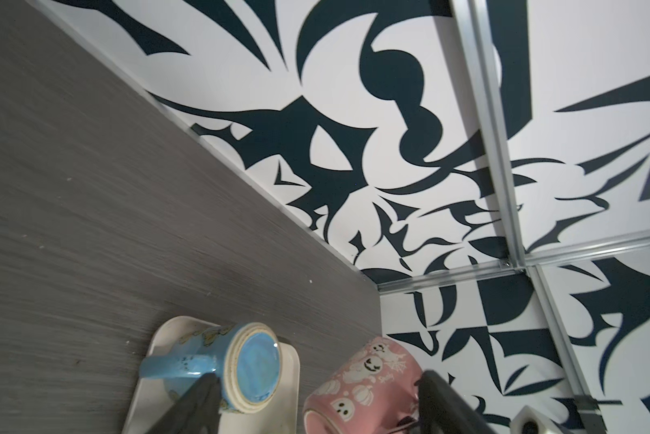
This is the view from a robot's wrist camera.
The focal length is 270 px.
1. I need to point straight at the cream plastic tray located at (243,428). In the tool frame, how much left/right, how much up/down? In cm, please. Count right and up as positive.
(-10.3, -32.2)
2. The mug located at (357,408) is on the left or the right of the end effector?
right
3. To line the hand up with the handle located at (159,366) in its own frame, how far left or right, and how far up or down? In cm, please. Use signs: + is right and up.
(-14.8, -13.4)
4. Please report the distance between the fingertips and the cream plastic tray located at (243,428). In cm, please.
38.0
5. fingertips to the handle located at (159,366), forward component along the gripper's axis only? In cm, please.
11.8
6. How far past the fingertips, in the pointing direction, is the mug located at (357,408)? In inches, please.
3.7
